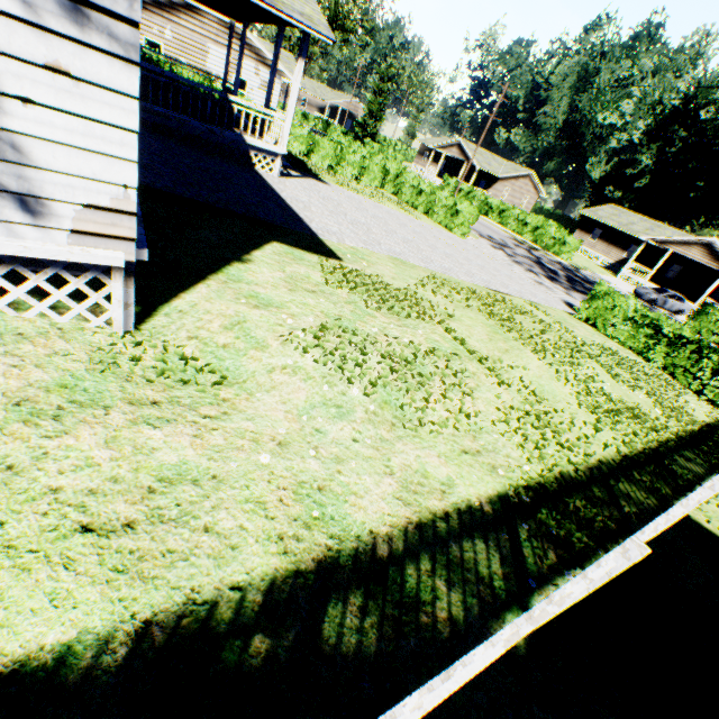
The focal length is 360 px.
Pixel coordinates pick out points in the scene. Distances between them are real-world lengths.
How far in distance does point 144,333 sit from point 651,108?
76504 mm

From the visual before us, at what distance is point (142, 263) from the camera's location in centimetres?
492

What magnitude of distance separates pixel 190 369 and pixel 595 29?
10800cm

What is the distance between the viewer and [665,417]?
928 centimetres

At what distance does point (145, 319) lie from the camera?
435 centimetres

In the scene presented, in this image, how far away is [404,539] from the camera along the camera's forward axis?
3.31m

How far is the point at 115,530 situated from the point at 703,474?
9.77 metres

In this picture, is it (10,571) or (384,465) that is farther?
(384,465)

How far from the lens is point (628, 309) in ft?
53.3

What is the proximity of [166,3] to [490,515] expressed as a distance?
29.5 m

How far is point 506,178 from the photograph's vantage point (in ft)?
170

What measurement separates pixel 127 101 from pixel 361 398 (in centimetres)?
357

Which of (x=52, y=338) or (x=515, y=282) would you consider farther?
(x=515, y=282)

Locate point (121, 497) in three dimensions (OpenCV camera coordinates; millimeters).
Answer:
(-1745, 1011, 2641)

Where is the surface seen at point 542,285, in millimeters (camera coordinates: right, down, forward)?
(10823, -4362, 21312)

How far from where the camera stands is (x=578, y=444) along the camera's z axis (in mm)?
5938

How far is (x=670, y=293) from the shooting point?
102ft

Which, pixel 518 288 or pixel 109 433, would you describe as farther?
pixel 518 288

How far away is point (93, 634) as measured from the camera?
2002 mm

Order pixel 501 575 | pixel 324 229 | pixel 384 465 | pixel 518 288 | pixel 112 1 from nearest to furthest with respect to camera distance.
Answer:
1. pixel 112 1
2. pixel 501 575
3. pixel 384 465
4. pixel 324 229
5. pixel 518 288

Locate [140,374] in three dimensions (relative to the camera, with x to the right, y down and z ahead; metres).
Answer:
(-2.23, 0.15, 3.66)

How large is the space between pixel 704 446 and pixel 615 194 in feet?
214

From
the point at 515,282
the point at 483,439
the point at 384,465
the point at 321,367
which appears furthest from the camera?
the point at 515,282
